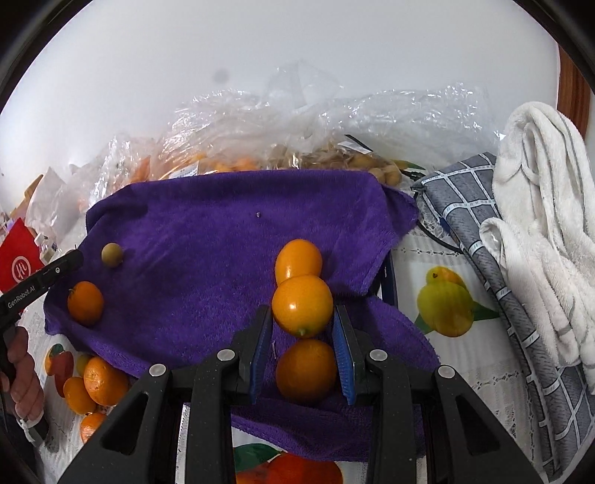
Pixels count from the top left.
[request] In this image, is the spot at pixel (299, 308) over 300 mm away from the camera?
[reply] no
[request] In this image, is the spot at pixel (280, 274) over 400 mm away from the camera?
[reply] no
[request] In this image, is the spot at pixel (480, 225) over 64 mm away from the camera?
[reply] yes
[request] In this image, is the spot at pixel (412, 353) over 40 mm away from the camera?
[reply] yes
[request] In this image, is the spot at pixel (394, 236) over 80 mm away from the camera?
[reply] yes
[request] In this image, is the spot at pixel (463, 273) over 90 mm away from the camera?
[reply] yes
